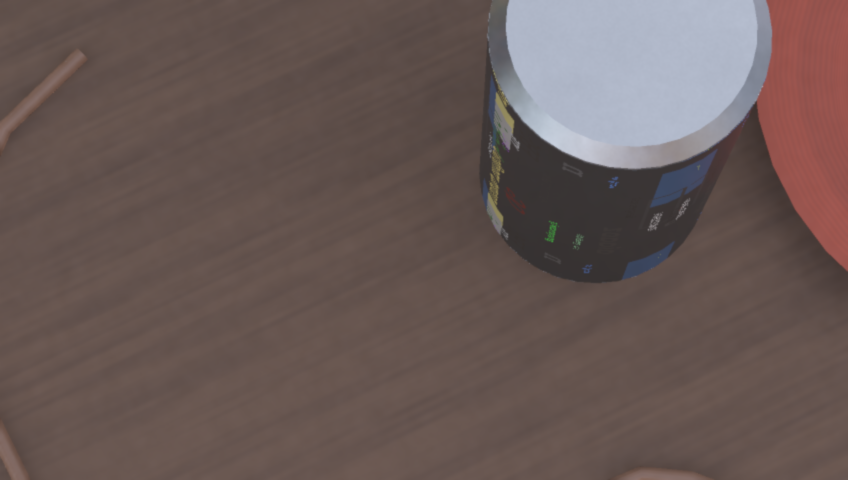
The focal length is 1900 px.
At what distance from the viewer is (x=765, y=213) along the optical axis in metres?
0.553

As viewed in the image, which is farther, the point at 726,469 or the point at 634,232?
the point at 726,469

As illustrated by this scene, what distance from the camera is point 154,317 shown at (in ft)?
1.795

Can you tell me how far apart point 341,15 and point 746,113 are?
170 mm

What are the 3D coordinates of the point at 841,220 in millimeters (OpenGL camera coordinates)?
(118, 6, -538)

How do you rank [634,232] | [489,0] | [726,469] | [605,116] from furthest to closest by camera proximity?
[489,0] > [726,469] > [634,232] > [605,116]

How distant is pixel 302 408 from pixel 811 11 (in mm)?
188

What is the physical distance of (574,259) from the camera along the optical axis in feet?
1.707

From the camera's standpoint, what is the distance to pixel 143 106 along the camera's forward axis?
56.3 cm

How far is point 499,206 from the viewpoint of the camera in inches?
20.57

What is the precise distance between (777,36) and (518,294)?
0.106m

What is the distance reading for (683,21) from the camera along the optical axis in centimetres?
43.8

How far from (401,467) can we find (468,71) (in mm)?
120

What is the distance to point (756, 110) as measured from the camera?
0.561 metres

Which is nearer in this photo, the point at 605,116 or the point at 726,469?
the point at 605,116

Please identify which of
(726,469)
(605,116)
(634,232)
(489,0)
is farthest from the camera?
(489,0)

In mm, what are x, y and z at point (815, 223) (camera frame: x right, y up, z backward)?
(111, 5, -537)

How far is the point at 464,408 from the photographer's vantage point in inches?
21.24

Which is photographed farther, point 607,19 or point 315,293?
point 315,293

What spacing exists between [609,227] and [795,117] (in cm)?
9.2

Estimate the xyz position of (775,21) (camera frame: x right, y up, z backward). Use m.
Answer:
(0.102, 0.064, -0.553)

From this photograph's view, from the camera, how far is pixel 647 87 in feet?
1.426
